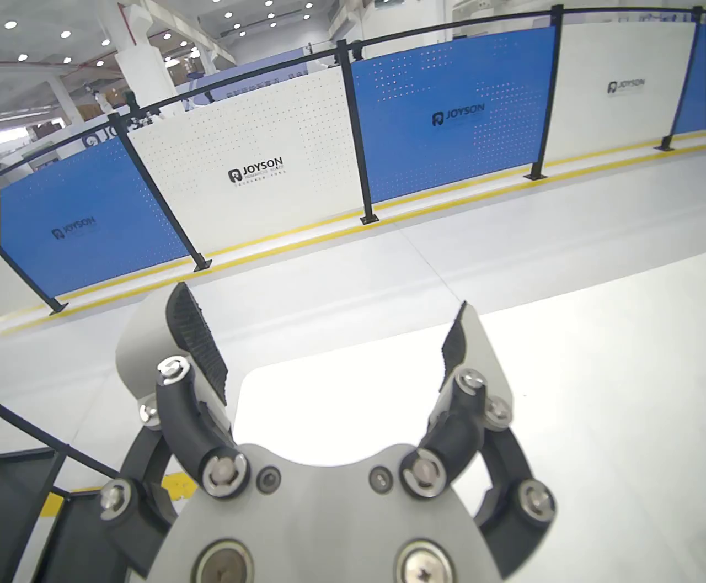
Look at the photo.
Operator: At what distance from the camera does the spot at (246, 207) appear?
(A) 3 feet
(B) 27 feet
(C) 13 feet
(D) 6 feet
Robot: D
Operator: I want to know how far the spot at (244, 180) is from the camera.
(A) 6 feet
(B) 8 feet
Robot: A
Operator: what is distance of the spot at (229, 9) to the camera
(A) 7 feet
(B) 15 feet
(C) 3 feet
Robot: B
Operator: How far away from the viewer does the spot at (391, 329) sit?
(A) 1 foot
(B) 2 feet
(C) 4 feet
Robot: C
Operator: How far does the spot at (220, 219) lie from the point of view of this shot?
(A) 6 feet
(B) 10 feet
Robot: A
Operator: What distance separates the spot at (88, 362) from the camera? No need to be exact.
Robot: 5 feet
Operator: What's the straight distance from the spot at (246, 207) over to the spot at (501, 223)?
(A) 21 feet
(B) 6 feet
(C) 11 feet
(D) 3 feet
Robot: B
